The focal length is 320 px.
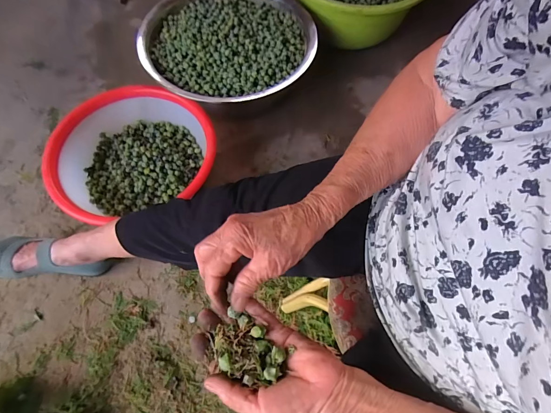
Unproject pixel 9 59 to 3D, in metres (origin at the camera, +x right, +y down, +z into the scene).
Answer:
(-0.816, -0.451, 0.975)

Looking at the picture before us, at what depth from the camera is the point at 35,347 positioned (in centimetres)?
63.5

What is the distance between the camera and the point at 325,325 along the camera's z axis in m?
0.611

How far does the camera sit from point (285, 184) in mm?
472

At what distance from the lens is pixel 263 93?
0.758 m

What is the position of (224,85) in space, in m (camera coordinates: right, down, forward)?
(-0.125, -0.295, 0.779)

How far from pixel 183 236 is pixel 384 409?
1.251 ft

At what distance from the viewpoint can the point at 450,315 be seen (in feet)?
0.774

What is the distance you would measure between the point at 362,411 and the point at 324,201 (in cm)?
17.5

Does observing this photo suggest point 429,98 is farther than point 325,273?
No

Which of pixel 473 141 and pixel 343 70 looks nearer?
pixel 473 141

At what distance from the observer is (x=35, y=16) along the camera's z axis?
1.127 m

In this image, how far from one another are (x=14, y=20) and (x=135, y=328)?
3.850 ft

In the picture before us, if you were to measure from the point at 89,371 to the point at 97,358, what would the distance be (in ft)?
0.077

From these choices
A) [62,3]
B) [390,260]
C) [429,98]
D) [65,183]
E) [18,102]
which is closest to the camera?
[390,260]

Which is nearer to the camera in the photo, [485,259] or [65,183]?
[485,259]

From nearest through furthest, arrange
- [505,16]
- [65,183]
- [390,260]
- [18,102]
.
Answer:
[505,16]
[390,260]
[65,183]
[18,102]

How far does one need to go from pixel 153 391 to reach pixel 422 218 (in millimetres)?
607

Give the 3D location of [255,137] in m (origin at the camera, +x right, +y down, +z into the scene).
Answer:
(-0.056, -0.190, 0.876)

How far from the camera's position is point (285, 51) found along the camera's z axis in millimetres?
826

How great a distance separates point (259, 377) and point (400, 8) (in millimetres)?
935

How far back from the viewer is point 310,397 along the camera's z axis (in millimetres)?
265

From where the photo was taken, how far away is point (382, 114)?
31.3 cm
